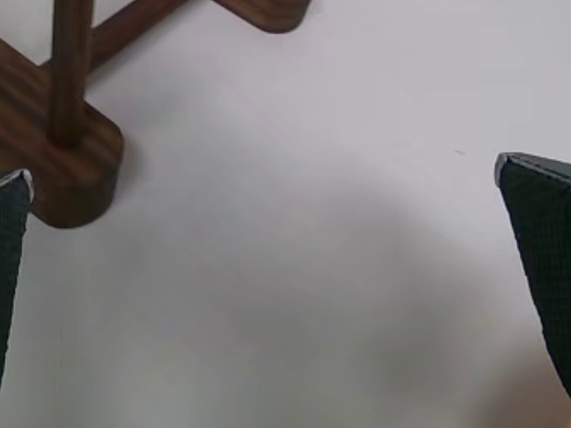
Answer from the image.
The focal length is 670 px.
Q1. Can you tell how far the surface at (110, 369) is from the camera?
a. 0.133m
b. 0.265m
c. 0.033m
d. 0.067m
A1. a

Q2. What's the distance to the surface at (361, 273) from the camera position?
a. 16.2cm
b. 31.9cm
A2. a

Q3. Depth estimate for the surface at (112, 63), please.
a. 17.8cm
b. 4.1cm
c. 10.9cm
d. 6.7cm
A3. a

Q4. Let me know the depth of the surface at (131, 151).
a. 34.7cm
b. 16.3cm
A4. b

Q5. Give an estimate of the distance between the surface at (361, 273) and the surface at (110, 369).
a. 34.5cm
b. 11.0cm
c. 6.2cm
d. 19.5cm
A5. c

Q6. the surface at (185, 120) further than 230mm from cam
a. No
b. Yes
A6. a

